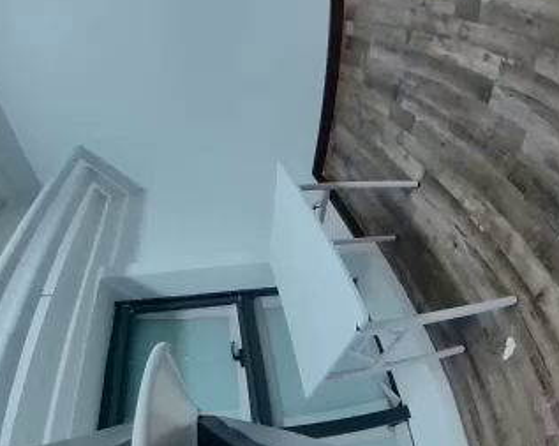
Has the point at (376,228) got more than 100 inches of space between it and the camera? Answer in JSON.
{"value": false}

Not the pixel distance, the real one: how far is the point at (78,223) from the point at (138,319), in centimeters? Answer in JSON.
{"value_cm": 85.7}

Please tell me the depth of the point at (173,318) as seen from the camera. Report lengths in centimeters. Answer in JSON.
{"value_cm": 157.1}

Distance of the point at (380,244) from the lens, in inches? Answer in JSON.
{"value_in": 70.3}

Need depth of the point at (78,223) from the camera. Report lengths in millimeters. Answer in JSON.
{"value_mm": 1577}

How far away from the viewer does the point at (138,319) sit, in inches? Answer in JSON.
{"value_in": 59.5}

